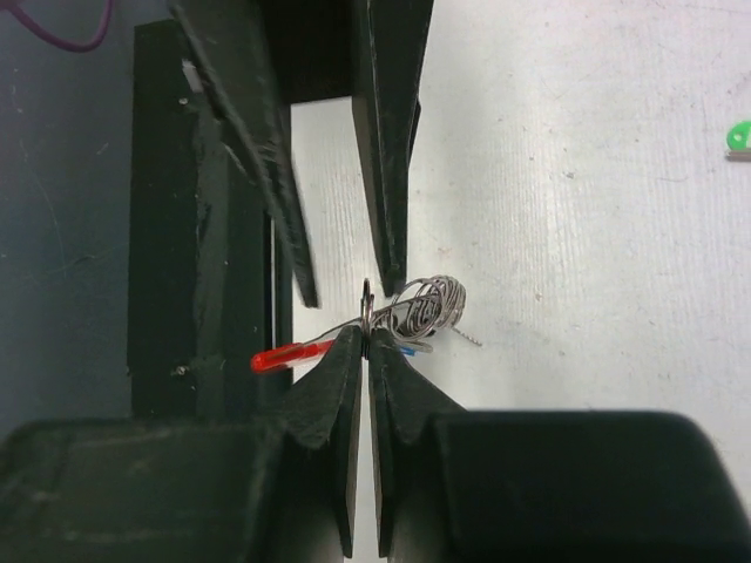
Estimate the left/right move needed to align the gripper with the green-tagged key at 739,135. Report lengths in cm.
26.0 to the right
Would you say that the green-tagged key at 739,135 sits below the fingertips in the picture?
no
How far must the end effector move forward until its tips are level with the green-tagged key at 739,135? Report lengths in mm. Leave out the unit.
202
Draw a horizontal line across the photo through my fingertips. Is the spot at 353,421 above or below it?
below
